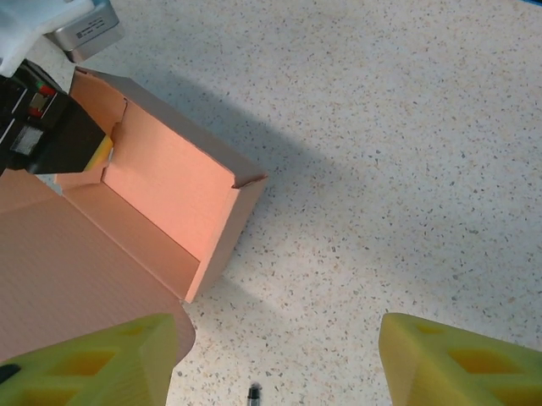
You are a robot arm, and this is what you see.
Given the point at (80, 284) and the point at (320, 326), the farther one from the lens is the point at (320, 326).
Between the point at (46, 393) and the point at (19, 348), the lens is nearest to the point at (46, 393).
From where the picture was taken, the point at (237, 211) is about 21 centimeters away.
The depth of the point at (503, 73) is 34 centimeters.
